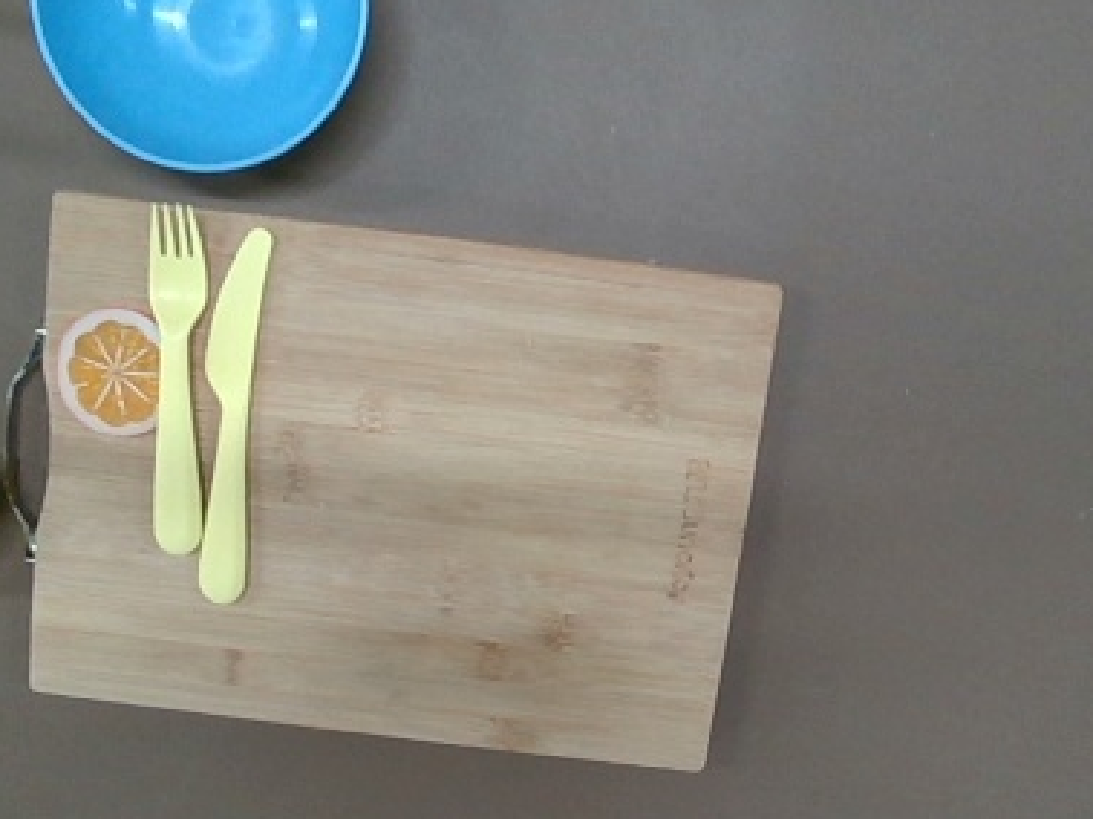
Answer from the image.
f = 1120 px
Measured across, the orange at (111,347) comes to 1.8 inches.
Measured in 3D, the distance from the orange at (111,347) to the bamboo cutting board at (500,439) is 7.1 inches.
